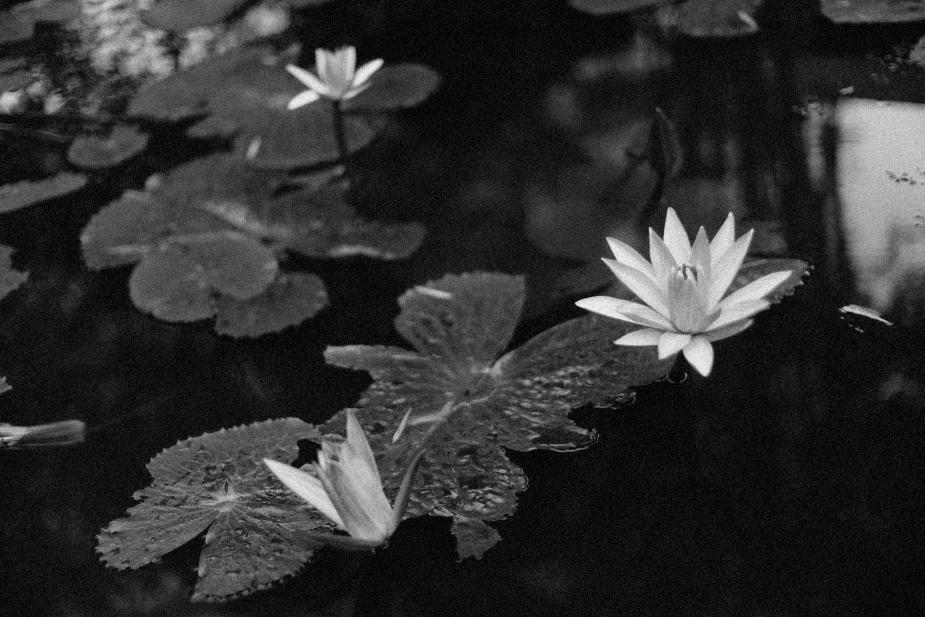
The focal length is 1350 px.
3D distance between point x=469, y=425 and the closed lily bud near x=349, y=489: 118mm
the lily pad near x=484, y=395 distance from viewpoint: 790mm
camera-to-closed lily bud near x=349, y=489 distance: 669mm
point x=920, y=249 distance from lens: 843mm
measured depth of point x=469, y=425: 769mm
